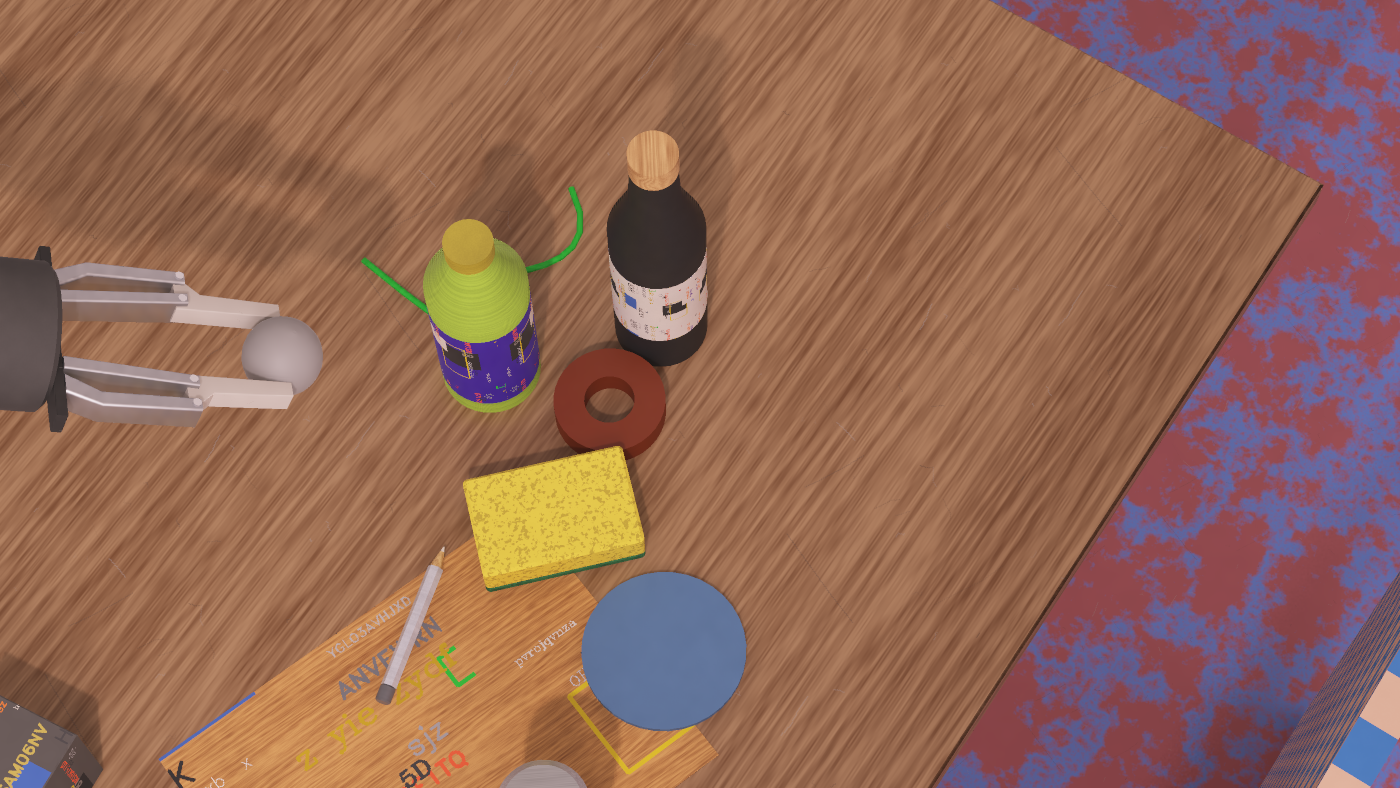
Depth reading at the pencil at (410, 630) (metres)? Roughly 1.67m
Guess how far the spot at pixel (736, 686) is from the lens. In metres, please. Roughly 1.66m
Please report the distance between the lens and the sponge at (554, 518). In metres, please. Roughly 1.68m
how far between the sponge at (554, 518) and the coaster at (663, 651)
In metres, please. Roughly 0.11m
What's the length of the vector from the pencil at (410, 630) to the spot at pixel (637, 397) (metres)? Roughly 0.21m
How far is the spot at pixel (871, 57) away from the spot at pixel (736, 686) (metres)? Roughly 0.45m
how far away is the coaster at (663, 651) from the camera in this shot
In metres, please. Roughly 1.67m
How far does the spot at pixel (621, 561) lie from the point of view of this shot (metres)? Roughly 1.70m
